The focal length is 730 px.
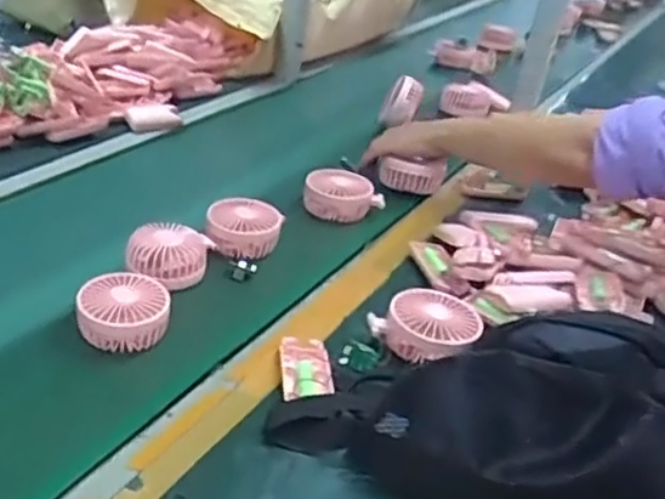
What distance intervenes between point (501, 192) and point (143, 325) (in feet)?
1.96

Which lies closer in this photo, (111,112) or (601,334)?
(601,334)

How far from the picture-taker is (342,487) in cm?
57.6

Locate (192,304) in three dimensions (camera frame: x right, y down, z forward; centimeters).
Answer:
(-15.0, 5.8, 75.7)

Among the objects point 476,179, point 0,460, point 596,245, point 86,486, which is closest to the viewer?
point 86,486

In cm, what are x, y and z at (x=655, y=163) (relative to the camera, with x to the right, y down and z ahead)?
(31.4, -8.3, 79.6)

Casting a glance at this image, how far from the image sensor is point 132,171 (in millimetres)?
1052

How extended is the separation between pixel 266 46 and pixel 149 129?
317 mm

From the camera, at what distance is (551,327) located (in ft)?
2.18

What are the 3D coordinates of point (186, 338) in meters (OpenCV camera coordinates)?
(-0.150, 0.090, 0.725)

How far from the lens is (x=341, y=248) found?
924 mm

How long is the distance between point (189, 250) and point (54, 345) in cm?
18.5

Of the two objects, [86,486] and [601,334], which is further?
[601,334]

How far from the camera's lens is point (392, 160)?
1023 mm

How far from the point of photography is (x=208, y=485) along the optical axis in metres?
0.55

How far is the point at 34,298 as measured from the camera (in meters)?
0.85

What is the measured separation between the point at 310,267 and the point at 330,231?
83 mm

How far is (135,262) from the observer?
76.7 centimetres

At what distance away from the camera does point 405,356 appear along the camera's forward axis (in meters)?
0.72

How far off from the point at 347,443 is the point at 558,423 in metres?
0.16

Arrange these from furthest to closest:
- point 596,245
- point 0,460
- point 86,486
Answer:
point 596,245
point 0,460
point 86,486

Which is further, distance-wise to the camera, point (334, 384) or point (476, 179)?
point (476, 179)

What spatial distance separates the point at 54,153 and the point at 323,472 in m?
0.65
